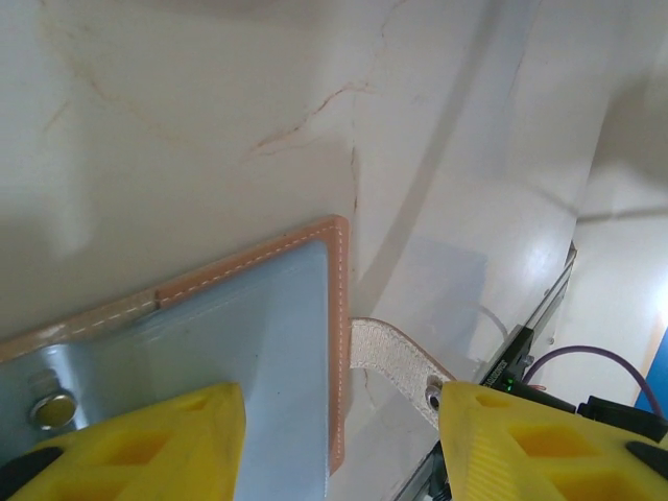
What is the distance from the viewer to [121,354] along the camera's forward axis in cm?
7.8

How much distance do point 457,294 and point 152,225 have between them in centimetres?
18.4

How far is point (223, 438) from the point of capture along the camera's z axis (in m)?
0.080

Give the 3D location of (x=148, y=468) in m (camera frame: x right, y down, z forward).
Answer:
(-0.027, 0.032, 0.059)

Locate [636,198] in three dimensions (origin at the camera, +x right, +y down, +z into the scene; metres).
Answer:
(0.371, -0.063, 0.500)

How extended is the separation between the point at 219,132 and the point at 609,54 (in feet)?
1.364

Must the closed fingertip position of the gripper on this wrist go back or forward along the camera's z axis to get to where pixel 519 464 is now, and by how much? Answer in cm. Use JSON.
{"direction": "back", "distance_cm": 3.5}

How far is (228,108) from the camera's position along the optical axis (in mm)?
84

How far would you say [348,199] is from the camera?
4.90 inches

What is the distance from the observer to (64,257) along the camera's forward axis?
68mm

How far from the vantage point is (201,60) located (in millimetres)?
77

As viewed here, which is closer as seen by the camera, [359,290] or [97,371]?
[97,371]

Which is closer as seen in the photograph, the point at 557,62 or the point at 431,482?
the point at 557,62

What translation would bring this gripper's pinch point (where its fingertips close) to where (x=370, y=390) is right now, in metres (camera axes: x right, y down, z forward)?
(0.014, 0.025, 0.081)

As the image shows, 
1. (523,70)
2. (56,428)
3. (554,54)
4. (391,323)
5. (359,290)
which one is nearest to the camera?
(56,428)

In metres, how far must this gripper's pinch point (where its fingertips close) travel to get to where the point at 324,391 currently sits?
0.043

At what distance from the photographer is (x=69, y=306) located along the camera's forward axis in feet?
0.232

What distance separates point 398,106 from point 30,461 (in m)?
0.123

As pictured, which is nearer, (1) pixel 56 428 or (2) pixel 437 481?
(1) pixel 56 428

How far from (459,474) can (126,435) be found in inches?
2.48

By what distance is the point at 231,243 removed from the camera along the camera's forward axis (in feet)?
0.310

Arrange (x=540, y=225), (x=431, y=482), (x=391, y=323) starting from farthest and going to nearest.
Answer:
(x=540, y=225), (x=431, y=482), (x=391, y=323)

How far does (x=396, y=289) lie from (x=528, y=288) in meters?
0.262

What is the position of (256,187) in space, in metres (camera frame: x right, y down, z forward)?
(-0.018, -0.015, 0.096)

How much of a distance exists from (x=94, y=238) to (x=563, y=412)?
8.9 centimetres

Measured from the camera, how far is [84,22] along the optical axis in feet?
0.200

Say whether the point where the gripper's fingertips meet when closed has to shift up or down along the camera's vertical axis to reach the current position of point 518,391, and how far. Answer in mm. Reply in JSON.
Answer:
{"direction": "down", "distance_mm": 82}
